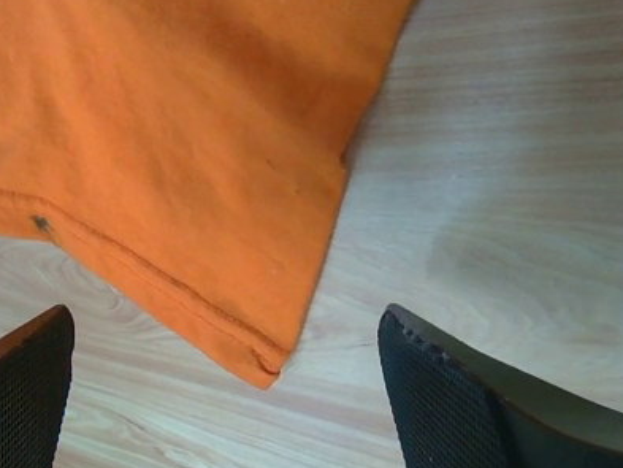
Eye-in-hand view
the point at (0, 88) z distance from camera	19.6 cm
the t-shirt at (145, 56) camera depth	16.9 cm
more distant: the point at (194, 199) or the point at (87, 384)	the point at (87, 384)
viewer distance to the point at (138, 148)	18.7 cm
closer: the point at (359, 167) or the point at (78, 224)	the point at (359, 167)
